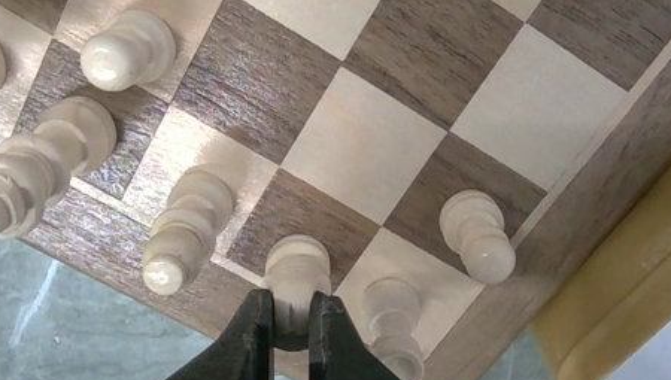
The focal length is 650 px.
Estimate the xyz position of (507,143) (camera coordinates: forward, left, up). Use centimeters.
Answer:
(16.0, -4.2, 1.1)

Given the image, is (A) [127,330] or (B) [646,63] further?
(A) [127,330]

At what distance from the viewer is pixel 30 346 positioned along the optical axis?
21.2cm

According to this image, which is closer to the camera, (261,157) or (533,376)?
(261,157)

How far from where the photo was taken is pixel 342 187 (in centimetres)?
16.5

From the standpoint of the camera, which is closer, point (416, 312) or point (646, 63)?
point (646, 63)

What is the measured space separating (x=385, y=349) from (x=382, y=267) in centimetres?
2.7

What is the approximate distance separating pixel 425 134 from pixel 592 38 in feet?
0.143

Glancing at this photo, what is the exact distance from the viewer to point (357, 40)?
15.2 centimetres

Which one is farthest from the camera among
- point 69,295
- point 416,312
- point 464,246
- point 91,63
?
point 69,295

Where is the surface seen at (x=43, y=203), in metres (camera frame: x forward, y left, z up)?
(0.123, 0.056, -0.003)

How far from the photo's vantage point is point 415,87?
0.156 m

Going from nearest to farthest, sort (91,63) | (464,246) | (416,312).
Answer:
(91,63), (464,246), (416,312)

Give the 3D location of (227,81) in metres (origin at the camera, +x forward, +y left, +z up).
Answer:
(0.155, 0.026, 0.026)

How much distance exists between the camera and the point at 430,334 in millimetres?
180

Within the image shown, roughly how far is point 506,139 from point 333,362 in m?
0.085

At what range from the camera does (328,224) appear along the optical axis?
0.169 meters

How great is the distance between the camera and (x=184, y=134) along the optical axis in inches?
6.31

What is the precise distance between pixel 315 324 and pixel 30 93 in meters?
0.094

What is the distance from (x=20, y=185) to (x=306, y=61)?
69 mm

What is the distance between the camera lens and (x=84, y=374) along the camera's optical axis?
8.51 inches

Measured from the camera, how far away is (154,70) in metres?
0.145

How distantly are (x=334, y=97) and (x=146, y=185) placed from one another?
0.175 feet
